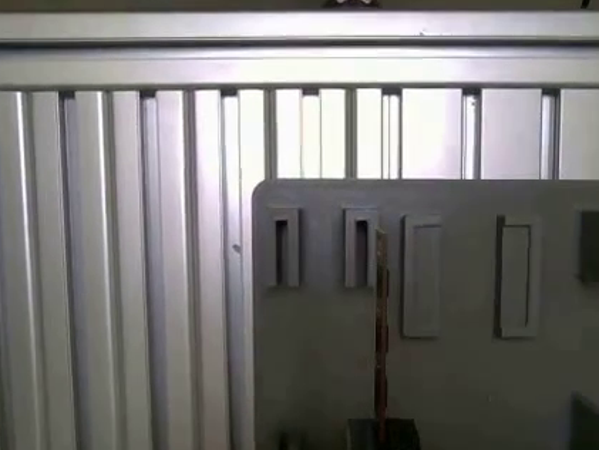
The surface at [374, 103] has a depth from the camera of 278 mm.
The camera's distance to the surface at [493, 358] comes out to 270 mm.
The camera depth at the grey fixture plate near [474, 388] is 271 mm.
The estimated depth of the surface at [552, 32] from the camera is 272 mm.
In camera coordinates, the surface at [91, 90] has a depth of 285 mm.
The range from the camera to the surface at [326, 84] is 279 mm.
